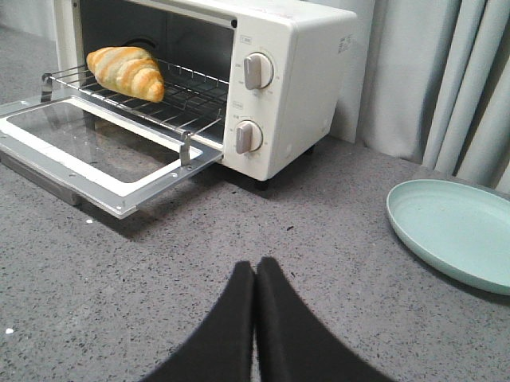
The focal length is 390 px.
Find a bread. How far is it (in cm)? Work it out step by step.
Location: (126, 71)
Edge pixels: (121, 92), (132, 47)
Apparent size = √((132 - 121)² + (92 - 47)²) = 46 px
True size ≈ 6.0 cm
Distance = focal length · true size / apparent size = 390 · 6.0 / 46 = 50.9 cm
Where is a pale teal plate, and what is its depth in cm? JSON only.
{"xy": [454, 224], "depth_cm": 48.1}
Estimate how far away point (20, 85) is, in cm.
67.8
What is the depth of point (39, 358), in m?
0.266
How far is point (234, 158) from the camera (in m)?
0.464
